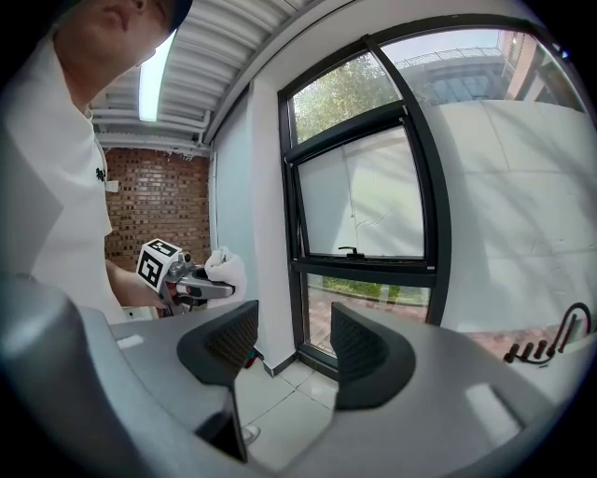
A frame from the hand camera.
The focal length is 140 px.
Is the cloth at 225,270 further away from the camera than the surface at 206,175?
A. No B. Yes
A.
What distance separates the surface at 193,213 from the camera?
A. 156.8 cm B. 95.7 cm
A.
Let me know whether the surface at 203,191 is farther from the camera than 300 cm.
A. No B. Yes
A.
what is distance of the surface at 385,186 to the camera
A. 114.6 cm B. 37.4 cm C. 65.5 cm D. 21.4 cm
C.
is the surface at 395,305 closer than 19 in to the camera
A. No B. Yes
A.
